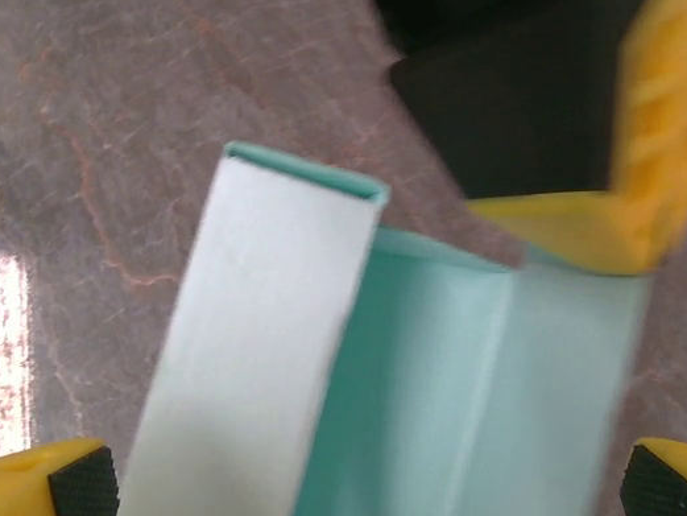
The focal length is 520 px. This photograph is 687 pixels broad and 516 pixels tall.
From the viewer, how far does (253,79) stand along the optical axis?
0.313 meters

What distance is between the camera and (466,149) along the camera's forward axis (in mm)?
108

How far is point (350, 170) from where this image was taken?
29.7 cm

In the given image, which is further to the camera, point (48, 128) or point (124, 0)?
point (124, 0)

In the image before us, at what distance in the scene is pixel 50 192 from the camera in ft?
0.885

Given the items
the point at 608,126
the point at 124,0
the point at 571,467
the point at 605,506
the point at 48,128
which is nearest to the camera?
the point at 608,126

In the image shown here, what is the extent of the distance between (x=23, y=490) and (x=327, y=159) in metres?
0.246

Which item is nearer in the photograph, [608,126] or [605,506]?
[608,126]

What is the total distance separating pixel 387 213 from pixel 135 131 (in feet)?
0.478

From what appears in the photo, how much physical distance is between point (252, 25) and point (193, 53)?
0.043m

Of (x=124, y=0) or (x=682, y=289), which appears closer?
(x=682, y=289)

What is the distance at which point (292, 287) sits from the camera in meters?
0.123

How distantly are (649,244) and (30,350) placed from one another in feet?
0.825

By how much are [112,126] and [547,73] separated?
263 mm

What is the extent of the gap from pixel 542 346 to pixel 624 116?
66mm

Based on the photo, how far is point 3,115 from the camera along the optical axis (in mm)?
282

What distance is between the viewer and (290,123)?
0.304 meters

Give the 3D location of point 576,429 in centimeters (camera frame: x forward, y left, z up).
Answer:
(11.4, -5.4, -3.9)

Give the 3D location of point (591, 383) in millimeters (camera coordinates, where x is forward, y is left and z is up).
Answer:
(115, -57, -29)

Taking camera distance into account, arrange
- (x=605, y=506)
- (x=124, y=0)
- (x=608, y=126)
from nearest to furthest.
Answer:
(x=608, y=126)
(x=605, y=506)
(x=124, y=0)

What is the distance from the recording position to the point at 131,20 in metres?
0.317

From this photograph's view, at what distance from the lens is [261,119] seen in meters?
0.303

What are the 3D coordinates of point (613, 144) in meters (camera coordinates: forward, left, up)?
(0.083, -0.045, 0.019)
